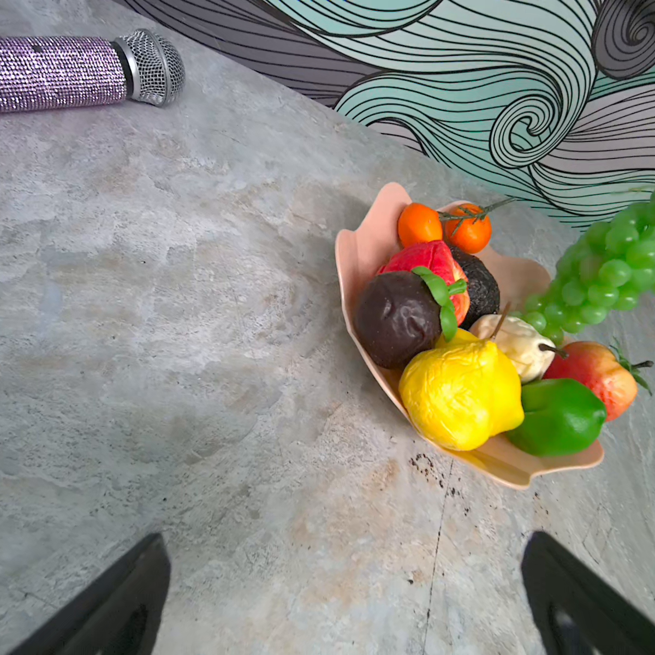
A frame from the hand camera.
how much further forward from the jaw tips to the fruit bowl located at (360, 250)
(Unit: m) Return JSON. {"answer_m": 0.229}
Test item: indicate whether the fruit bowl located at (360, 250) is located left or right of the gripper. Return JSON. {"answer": "right"}
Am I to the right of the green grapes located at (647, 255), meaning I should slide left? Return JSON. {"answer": false}
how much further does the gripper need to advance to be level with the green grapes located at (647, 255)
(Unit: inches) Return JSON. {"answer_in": 6.5}
